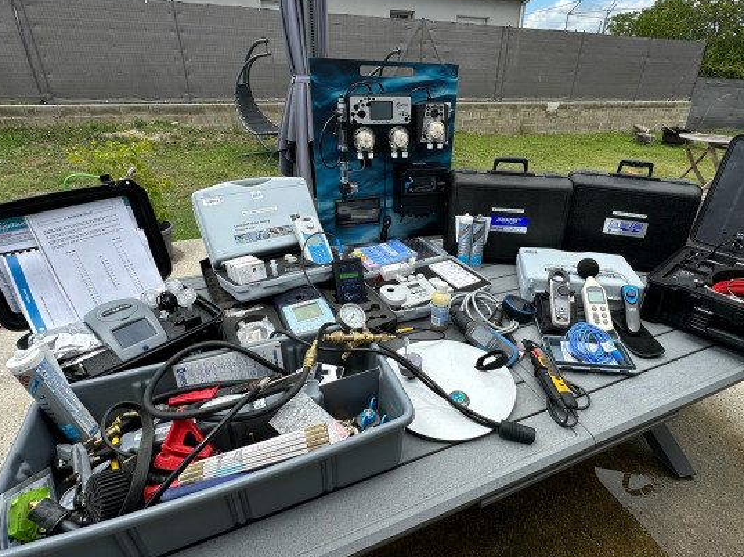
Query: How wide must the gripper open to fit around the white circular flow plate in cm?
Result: 20.8 cm.
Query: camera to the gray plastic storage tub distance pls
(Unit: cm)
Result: 54.3 cm.
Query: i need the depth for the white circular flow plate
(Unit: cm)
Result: 81.9 cm.
